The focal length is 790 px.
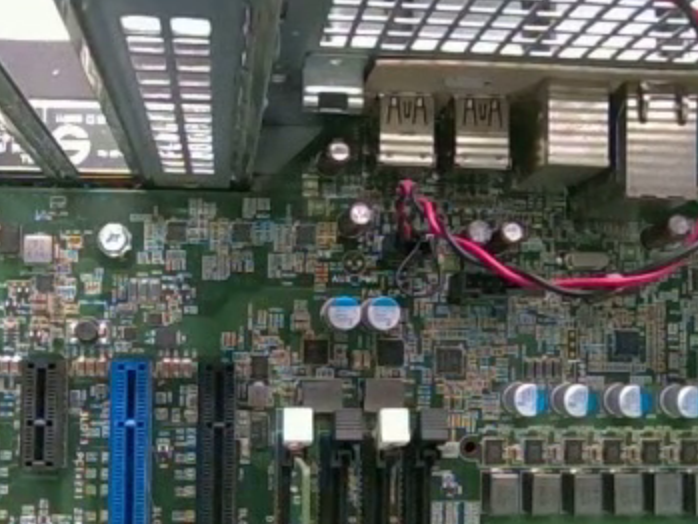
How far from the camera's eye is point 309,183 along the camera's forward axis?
7.94 inches

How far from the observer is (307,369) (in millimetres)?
195

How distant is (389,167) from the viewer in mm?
191

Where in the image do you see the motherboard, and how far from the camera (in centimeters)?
(31, 283), 18.7 centimeters

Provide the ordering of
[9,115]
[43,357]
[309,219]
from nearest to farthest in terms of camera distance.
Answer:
[9,115] < [43,357] < [309,219]

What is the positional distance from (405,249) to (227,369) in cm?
5.2

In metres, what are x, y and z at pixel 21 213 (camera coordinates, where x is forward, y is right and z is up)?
(0.189, -0.081, 0.012)

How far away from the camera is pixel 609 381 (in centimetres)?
20.7

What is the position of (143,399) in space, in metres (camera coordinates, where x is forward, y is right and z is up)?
(0.182, -0.049, -0.033)

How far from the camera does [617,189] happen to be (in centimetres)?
18.7

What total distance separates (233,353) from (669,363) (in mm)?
113

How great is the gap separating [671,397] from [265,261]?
0.356 ft

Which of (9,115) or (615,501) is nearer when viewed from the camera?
(9,115)

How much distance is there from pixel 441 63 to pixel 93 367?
106 mm

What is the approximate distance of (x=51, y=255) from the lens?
188 mm

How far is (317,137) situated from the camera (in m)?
0.20

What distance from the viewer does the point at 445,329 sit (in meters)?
0.20
